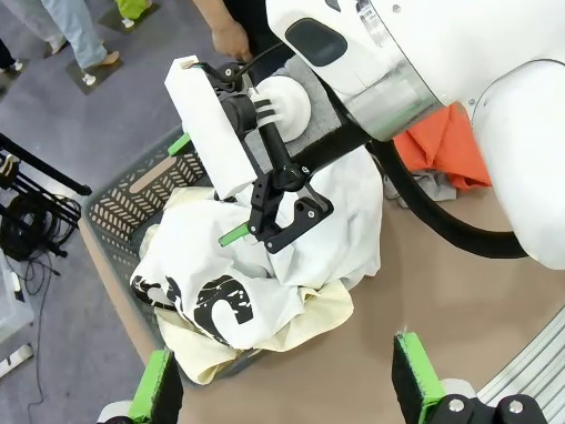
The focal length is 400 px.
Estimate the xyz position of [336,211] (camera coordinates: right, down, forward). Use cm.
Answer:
(5.8, -0.1, 42.9)

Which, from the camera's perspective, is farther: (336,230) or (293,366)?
(293,366)

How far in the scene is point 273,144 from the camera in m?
0.22

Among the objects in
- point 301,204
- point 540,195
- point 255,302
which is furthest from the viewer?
point 255,302

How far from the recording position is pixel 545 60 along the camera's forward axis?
0.632 ft

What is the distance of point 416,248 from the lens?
556 mm

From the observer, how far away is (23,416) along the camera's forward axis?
1.35 meters

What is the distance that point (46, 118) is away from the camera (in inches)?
78.67

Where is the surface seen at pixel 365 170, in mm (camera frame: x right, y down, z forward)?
(106, -53, 503)

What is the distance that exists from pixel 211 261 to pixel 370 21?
0.959ft

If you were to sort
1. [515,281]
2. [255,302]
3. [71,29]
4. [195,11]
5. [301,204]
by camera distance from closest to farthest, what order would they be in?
[301,204] → [255,302] → [515,281] → [71,29] → [195,11]

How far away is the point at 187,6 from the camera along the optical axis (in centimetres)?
217.1

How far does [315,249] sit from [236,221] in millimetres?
92

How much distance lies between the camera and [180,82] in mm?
198

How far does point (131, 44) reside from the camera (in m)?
2.11

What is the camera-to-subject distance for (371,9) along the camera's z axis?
0.21 metres

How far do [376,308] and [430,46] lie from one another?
0.40 metres

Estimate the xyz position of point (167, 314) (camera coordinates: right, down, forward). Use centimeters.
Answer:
(-14.1, 12.5, 46.8)

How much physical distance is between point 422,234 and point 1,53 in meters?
2.83

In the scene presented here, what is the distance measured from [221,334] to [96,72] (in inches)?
85.25

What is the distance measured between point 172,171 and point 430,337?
17.44 inches

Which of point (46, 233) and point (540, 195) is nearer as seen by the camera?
point (540, 195)

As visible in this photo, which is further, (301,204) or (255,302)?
(255,302)
